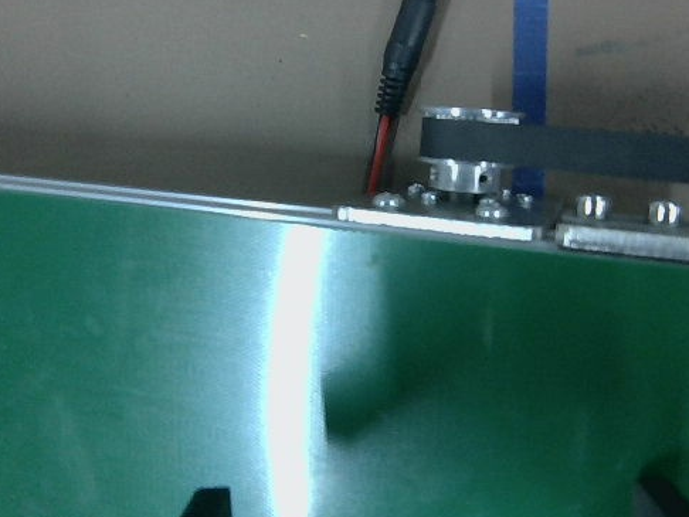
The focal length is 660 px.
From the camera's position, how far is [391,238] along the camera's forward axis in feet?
0.49

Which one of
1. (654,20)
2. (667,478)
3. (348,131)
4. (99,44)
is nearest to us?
(667,478)

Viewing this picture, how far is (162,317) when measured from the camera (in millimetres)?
178

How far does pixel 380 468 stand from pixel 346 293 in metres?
0.04

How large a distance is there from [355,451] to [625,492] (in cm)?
6.4

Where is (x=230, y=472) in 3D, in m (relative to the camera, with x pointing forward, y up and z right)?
(0.179, -0.058, -0.031)

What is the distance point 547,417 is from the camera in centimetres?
14.7

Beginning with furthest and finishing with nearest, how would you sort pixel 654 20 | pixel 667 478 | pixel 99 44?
pixel 99 44
pixel 654 20
pixel 667 478

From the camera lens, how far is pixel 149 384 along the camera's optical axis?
184mm

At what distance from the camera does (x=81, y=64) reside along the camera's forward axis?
252mm

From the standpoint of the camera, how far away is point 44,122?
26.2cm

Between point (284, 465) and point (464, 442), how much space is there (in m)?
0.05

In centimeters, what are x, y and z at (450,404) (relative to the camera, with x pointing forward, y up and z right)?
(15.4, -3.5, 2.5)

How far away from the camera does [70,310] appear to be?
189mm

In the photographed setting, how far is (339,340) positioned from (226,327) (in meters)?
0.03

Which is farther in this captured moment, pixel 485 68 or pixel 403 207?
pixel 485 68

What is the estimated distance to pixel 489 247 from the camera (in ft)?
0.47

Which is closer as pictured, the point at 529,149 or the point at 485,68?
the point at 529,149

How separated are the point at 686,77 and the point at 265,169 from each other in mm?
138

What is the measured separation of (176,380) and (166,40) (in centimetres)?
12.6

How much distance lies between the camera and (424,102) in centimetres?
20.9

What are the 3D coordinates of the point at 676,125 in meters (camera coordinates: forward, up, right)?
(0.186, 0.039, 0.097)

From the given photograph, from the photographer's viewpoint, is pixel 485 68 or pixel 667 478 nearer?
pixel 667 478
